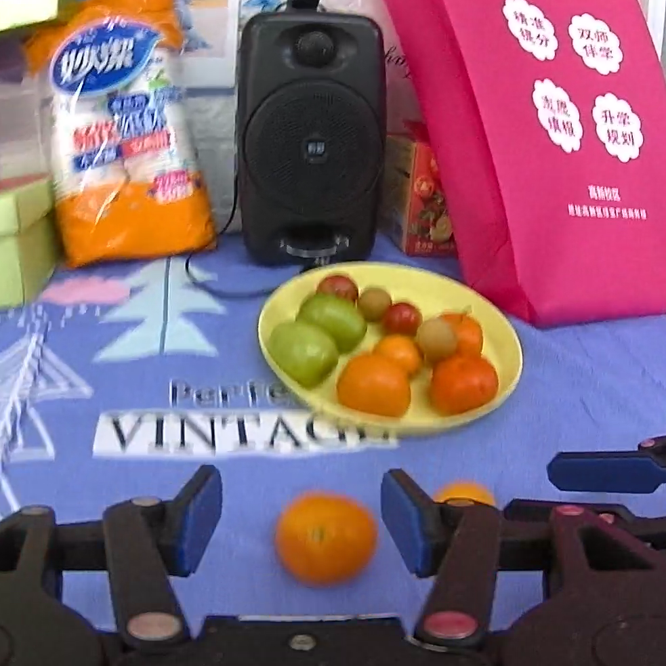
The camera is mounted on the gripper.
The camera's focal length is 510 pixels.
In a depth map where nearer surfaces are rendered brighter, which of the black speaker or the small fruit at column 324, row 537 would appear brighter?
The small fruit.
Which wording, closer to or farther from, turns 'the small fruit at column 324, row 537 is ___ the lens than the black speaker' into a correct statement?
Closer to.
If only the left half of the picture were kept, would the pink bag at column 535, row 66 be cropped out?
Yes.
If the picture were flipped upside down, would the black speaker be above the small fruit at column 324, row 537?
No.
